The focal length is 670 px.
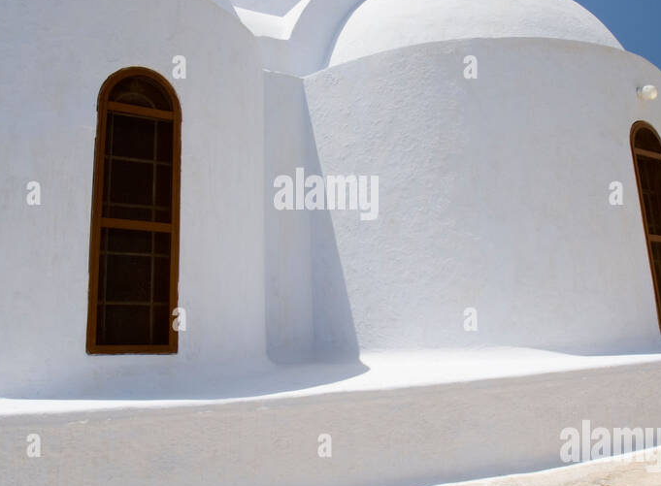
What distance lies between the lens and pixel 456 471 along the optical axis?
516 centimetres

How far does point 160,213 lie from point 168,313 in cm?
84

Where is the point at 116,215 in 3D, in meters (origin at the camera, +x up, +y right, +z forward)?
(0.22, -1.72, 5.35)

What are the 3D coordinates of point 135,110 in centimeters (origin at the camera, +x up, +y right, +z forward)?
(113, -165, 563)

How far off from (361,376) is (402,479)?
1.00 m

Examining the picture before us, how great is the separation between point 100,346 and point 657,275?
19.6 feet

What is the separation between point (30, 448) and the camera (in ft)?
13.3

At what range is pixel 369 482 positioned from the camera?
486cm

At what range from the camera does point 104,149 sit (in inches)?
212

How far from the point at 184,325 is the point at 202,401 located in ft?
3.26

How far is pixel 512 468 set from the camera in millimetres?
5344

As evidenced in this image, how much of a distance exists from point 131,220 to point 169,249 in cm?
39

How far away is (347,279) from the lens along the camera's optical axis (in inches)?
281

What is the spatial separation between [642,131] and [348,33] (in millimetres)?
3766

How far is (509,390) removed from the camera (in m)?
5.51

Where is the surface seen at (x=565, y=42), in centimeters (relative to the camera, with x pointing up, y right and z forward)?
(224, 261, 743)

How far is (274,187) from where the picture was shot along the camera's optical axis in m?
7.37

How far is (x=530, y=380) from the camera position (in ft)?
18.4
